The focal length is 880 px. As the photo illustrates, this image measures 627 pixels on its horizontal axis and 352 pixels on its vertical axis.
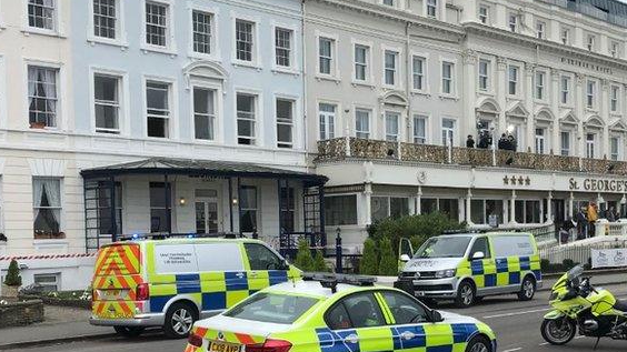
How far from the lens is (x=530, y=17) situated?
4906 centimetres

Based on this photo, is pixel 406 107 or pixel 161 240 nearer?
pixel 161 240

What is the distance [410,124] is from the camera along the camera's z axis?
41.7m

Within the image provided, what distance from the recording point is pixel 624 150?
188 feet

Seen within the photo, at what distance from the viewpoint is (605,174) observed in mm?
49354

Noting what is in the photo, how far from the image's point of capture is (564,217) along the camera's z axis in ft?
158

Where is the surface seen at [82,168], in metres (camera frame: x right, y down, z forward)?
(-7.70, -0.26, 29.47)

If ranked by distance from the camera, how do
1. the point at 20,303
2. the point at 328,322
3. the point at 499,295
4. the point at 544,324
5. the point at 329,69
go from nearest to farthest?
the point at 328,322
the point at 544,324
the point at 20,303
the point at 499,295
the point at 329,69

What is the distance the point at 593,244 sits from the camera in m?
38.0

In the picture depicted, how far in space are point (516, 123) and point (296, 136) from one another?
1614 centimetres

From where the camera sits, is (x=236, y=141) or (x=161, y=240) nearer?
(x=161, y=240)

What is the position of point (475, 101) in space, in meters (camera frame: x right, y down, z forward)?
(8.26, -3.80, 44.61)

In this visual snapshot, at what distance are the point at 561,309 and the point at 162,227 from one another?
19778 mm

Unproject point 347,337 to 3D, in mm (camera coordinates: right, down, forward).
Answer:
(383, 1816, 9853)

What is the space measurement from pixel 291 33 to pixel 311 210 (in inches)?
292

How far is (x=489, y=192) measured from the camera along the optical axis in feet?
140

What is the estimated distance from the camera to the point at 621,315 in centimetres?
1400

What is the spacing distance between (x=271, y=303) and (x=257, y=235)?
2391 centimetres

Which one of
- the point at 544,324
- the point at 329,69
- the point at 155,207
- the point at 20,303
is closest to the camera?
the point at 544,324

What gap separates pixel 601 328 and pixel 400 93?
91.4 ft

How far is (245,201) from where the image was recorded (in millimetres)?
34594

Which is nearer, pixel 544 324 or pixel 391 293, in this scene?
pixel 391 293

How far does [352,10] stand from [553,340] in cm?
2627
